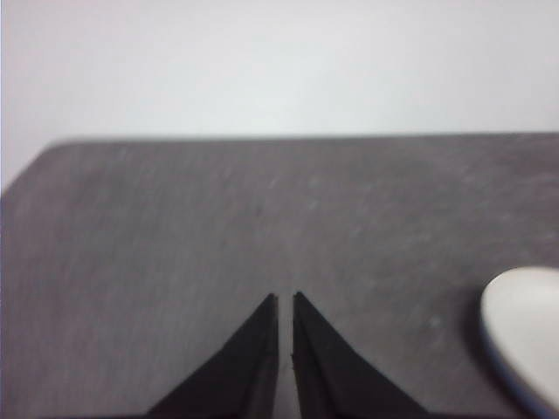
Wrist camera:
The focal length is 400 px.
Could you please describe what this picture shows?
A blurry view of a mottled dark grey surface with a pale background behind it, a round white dish-like object partly in view at the lower right, and dark gripper tips at the bottom.
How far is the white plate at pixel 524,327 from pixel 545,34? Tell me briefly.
Just about 64.5 cm.
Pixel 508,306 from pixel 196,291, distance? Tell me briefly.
30.3 cm
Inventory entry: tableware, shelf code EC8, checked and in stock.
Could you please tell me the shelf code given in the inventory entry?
EC8
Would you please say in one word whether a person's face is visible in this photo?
No
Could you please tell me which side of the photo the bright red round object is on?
The right side, but it's white, not red.
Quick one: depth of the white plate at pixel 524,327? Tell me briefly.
36.5 cm from the camera.
